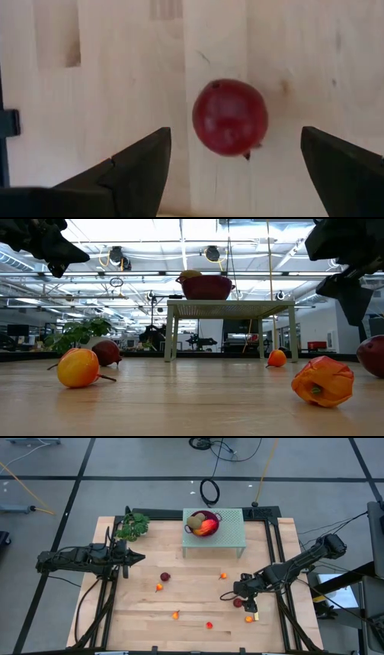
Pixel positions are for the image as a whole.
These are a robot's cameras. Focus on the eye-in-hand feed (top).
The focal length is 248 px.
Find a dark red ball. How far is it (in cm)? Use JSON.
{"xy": [230, 117], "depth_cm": 13.9}
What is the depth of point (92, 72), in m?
0.211
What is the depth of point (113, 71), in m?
0.205
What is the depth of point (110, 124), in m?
0.208
